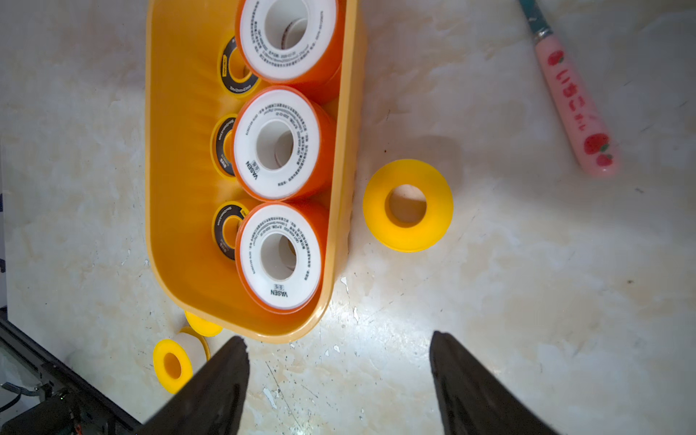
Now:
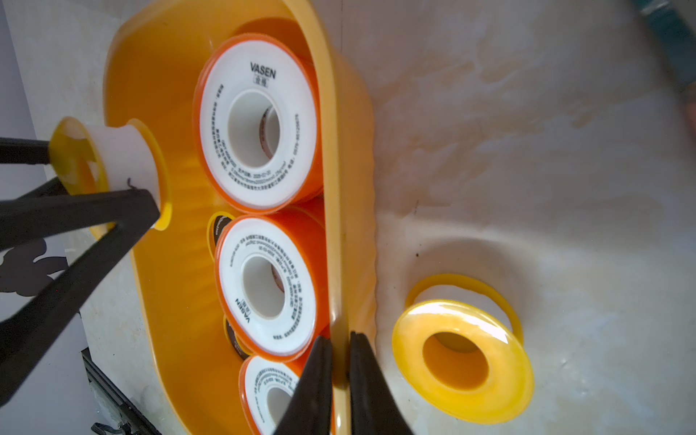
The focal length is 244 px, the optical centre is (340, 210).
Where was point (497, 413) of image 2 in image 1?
[430, 239]
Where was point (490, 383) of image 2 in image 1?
[425, 218]
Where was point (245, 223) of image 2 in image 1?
[266, 95]
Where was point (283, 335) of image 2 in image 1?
[287, 180]
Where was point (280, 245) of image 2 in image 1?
[295, 109]
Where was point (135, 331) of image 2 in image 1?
[87, 268]
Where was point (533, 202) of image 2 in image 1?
[461, 108]
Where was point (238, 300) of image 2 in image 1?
[249, 162]
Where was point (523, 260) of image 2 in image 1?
[453, 148]
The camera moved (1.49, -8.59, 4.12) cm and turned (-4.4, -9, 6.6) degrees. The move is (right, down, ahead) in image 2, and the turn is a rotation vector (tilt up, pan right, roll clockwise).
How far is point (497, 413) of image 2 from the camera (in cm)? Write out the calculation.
Same point in image 1: (430, 239)
Lens distortion: small, but non-square pixels can throw off triangulation
Depth ≈ 10.7 cm
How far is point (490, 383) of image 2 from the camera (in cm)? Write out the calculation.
Same point in image 1: (425, 218)
Lens distortion: small, but non-square pixels can throw off triangulation
Depth ≈ 10.6 cm
